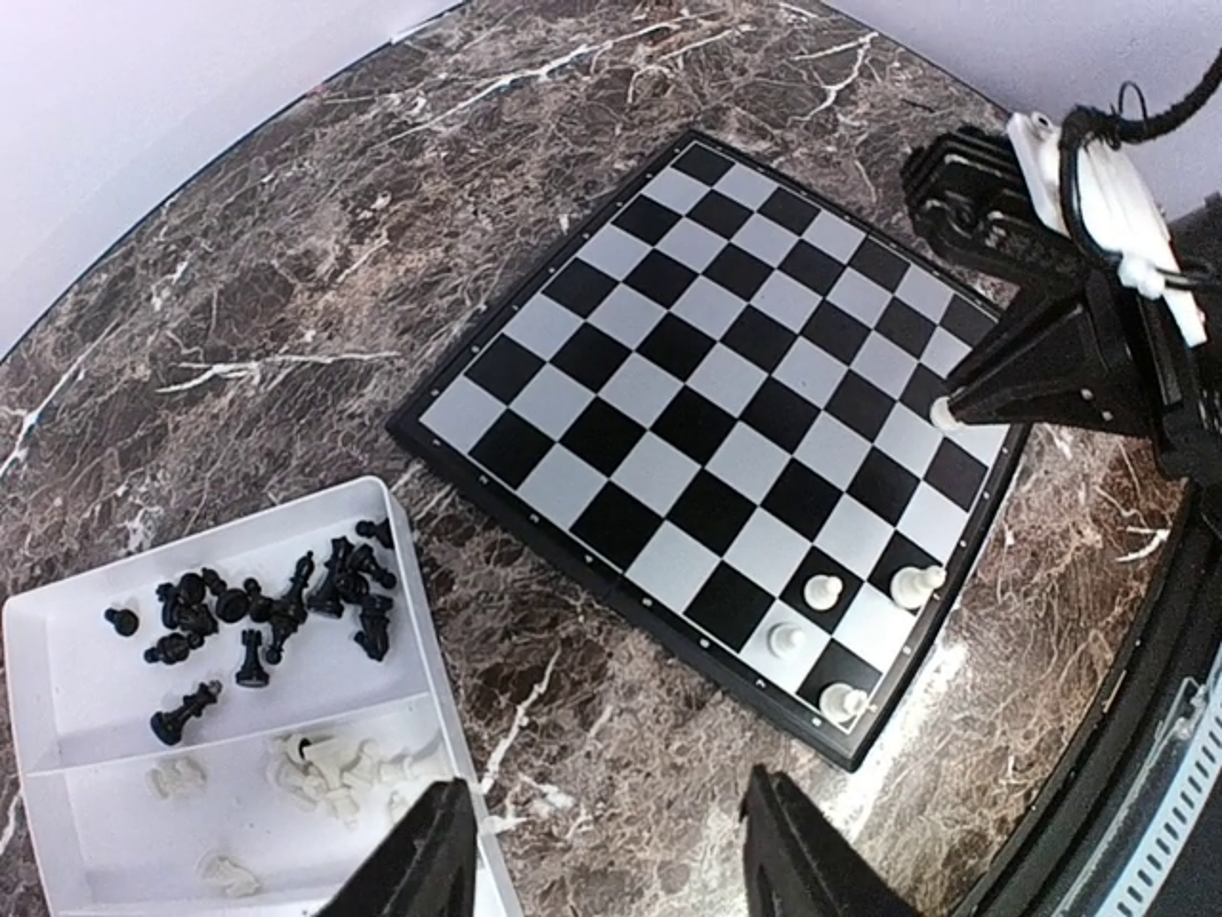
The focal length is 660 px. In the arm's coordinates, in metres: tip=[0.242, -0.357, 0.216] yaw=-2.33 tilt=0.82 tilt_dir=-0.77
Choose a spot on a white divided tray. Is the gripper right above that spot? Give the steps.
White divided tray: pixel (121, 851)
Where the gripper would land: (605, 752)
Error right in the image: about -0.269 m
Error up in the image: about -0.084 m
Image right, in the arm's axes = (cos(yaw), sin(yaw)) = (cos(-2.33), sin(-2.33)) = (-0.688, -0.725)
Image up, in the arm's axes = (-sin(yaw), cos(yaw)) = (0.725, -0.688)
Move = error right * image right + error up * image up = -0.269 * (-0.688, -0.725) + (-0.084) * (0.725, -0.688) = (0.124, 0.253) m
New position = tip + move = (0.242, -0.357) + (0.124, 0.253) = (0.366, -0.104) m
Length of the move = sqrt(0.124^2 + 0.253^2) = 0.282 m
Lined up (within 0.02 m)? 0.282 >= 0.02, so no
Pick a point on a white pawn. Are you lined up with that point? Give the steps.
White pawn: pixel (913, 583)
Where the gripper would land: (605, 752)
Error right in the image: about 0.141 m
Error up in the image: about 0.066 m
Image right, in the arm's axes = (cos(yaw), sin(yaw)) = (cos(-2.33), sin(-2.33)) = (-0.688, -0.725)
Image up, in the arm's axes = (-sin(yaw), cos(yaw)) = (0.725, -0.688)
Move = error right * image right + error up * image up = 0.141 * (-0.688, -0.725) + 0.066 * (0.725, -0.688) = (-0.049, -0.148) m
New position = tip + move = (0.242, -0.357) + (-0.049, -0.148) = (0.193, -0.505) m
Length of the move = sqrt((-0.049)^2 + (-0.148)^2) = 0.156 m
Lined up (within 0.02 m)? 0.156 >= 0.02, so no
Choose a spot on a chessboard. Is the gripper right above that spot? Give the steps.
Chessboard: pixel (690, 411)
Where the gripper would land: (605, 752)
Error right in the image: about 0.044 m
Error up in the image: about 0.160 m
Image right, in the arm's axes = (cos(yaw), sin(yaw)) = (cos(-2.33), sin(-2.33)) = (-0.688, -0.725)
Image up, in the arm's axes = (-sin(yaw), cos(yaw)) = (0.725, -0.688)
Move = error right * image right + error up * image up = 0.044 * (-0.688, -0.725) + 0.160 * (0.725, -0.688) = (0.086, -0.142) m
New position = tip + move = (0.242, -0.357) + (0.086, -0.142) = (0.328, -0.499) m
Length of the move = sqrt(0.086^2 + (-0.142)^2) = 0.166 m
Lined up (within 0.02 m)? 0.166 >= 0.02, so no
